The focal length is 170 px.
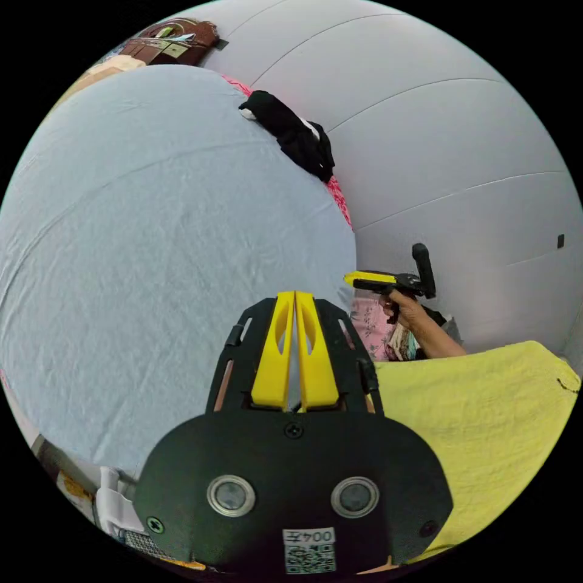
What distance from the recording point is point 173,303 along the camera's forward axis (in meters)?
0.205

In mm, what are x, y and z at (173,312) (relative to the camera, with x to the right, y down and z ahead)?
(-165, 20, 202)

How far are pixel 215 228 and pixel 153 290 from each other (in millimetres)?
163

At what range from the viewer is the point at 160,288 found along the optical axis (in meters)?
0.198

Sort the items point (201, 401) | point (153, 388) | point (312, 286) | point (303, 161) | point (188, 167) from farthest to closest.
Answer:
point (303, 161)
point (312, 286)
point (188, 167)
point (201, 401)
point (153, 388)

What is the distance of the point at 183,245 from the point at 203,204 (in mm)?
103

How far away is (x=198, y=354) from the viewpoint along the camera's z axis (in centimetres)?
22.4

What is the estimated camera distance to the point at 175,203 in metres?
0.237

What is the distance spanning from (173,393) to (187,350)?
68 millimetres

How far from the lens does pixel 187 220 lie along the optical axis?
0.252 m

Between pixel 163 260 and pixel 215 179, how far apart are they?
224 millimetres

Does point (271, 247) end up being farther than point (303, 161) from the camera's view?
No

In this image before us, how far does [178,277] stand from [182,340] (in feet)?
0.301

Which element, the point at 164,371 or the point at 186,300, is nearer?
the point at 164,371

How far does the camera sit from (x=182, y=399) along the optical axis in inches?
7.49

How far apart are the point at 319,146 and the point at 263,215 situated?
510 mm

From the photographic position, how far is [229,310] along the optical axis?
27.8cm

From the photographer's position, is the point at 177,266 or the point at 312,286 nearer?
the point at 177,266

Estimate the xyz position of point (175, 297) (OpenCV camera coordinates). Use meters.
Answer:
(-0.168, 0.000, 0.209)

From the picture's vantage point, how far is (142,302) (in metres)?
0.185

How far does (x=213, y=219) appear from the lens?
0.951 feet

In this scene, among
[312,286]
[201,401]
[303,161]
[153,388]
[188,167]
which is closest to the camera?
[153,388]

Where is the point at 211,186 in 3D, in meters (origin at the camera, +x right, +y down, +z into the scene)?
(-0.174, -0.235, 0.295)
